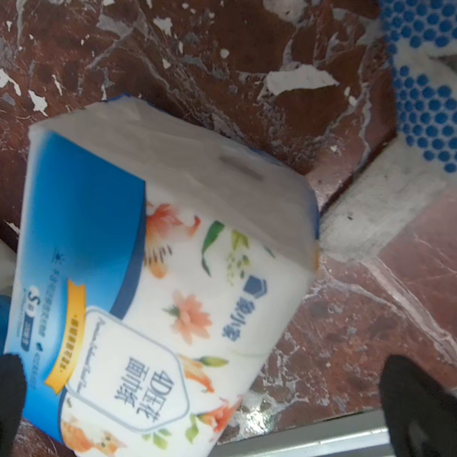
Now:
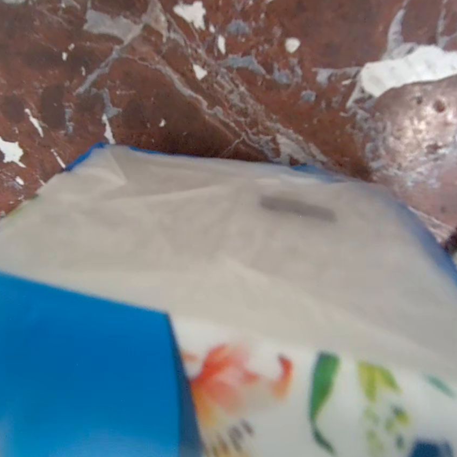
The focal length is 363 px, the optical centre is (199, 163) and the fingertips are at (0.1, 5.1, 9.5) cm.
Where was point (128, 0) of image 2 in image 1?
[126, 11]
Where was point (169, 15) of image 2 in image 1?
[150, 24]
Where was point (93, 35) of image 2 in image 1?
[101, 31]
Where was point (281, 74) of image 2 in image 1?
[216, 72]
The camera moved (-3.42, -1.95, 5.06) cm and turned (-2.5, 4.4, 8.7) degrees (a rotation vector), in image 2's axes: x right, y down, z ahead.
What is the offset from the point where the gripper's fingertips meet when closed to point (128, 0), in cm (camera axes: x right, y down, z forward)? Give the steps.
In image 1: (126, 11)
Lens distortion: small
Without the rotation = (126, 11) rotated by (2.5, -4.4, -8.7) degrees = (70, 4)
Disparity in x = 70 - 128 = -58 px
Pixels from centre = 70 - 199 = -129 px
Depth = (focal length * move right - pixels from centre * move ahead) / disparity = (363 * (-3.42) - (-129) * 5.06) / (-58) = (-1241.46 - (-652.74)) / (-58) = -588.72 / (-58) = 10.2 cm
Right of the camera ~ -2.0 cm
Down from the camera ~ -4.3 cm
Offset = (right, down, depth) - fingertips = (-2.0, -4.3, 10.2) - (0.1, 5.1, 9.5) = (-2.1, -9.4, 0.7) cm
Between the fingers? no
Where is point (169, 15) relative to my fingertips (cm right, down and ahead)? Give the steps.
In image 1: (150, 24)
Lens distortion: small
Without the rotation = (150, 24) rotated by (2.5, -4.4, -8.7) degrees = (98, 15)
Disparity in x = 98 - 169 = -71 px
Pixels from centre = 98 - 199 = -101 px
Depth = (focal length * move right - pixels from centre * move ahead) / disparity = (363 * (-3.42) - (-101) * 5.06) / (-71) = (-1241.46 - (-511.06)) / (-71) = -730.4 / (-71) = 10.3 cm
Right of the camera ~ -0.9 cm
Down from the camera ~ -3.9 cm
Offset = (right, down, depth) - fingertips = (-0.9, -3.9, 10.3) - (0.1, 5.1, 9.5) = (-1.0, -9.0, 0.8) cm
Between the fingers? no
